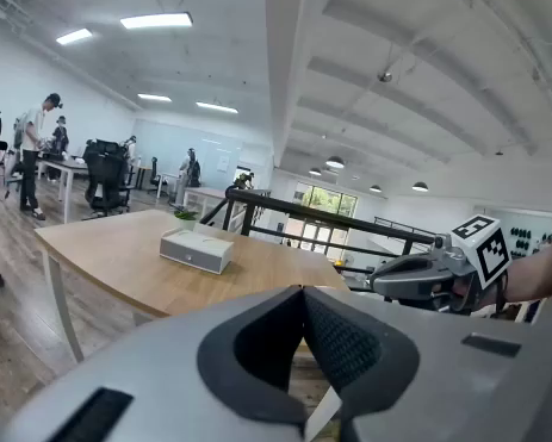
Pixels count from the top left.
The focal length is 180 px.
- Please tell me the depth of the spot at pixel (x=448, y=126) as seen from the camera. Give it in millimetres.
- Approximately 2878 mm.
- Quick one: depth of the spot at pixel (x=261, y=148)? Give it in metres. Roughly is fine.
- That's 5.74 m.
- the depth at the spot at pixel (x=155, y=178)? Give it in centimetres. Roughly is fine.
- The camera is 522 cm from the spot at pixel (x=155, y=178).
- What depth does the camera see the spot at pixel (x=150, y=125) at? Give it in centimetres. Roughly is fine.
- Approximately 517 cm.
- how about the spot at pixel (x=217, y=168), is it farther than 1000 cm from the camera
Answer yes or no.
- No.
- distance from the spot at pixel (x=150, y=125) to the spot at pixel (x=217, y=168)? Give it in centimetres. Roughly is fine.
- My estimate is 293 cm.
